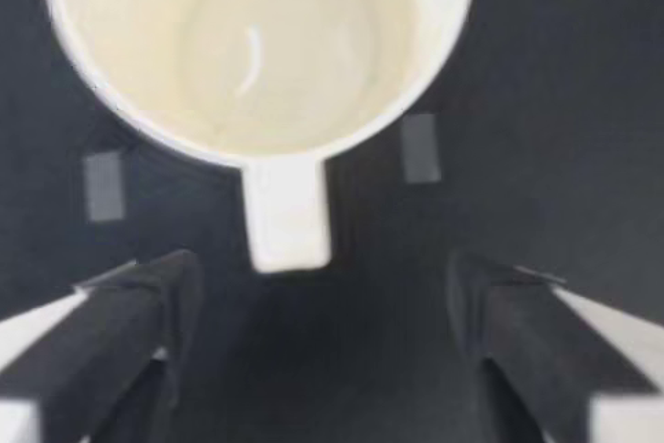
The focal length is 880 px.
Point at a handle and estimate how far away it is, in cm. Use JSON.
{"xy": [285, 189], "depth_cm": 17.4}
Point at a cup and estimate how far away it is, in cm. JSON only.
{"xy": [257, 54], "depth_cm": 24.7}
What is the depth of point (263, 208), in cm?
17.6
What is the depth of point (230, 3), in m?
0.247
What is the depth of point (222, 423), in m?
0.251
